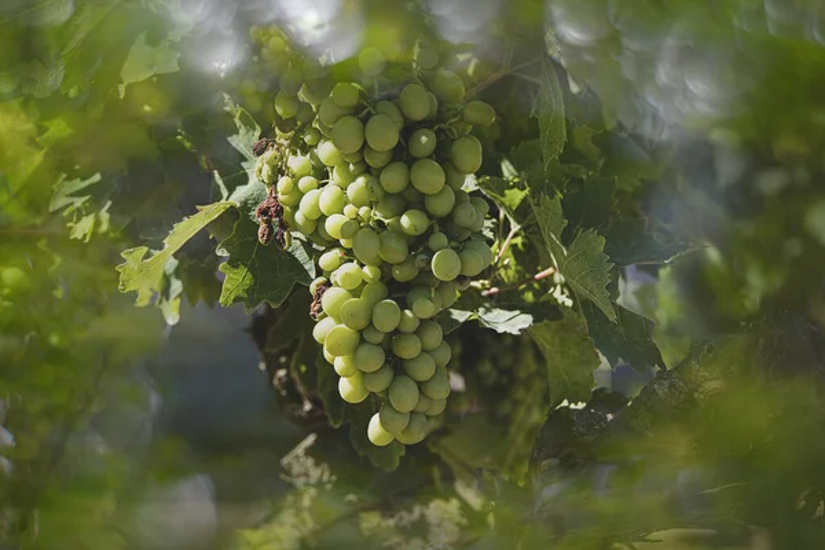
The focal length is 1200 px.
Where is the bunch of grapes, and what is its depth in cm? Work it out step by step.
Location: (382, 230)
Edge pixels: (366, 54), (404, 442)
Size in the image = sqrt((404 - 366)^2 + (442 - 54)^2) = 390 px
True size: about 18.5 cm
Depth = focal length * true size / size in the image = 1200 * 18.5 / 390 = 56.9 cm
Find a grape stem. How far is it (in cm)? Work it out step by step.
Location: (520, 283)
Edge pixels: (481, 294), (554, 270)
Size in the image = sqrt((554 - 481)^2 + (294 - 270)^2) = 77 px
True size: about 4.3 cm
Depth = focal length * true size / size in the image = 1200 * 4.3 / 77 = 67.0 cm
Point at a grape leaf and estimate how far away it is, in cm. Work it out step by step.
Location: (576, 256)
Edge pixels: (539, 198), (615, 319)
Size in the image = sqrt((615 - 539)^2 + (319 - 198)^2) = 143 px
True size: about 7.2 cm
Depth = focal length * true size / size in the image = 1200 * 7.2 / 143 = 60.4 cm
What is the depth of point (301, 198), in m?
0.60
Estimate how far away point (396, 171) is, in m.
0.56
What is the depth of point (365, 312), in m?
0.56
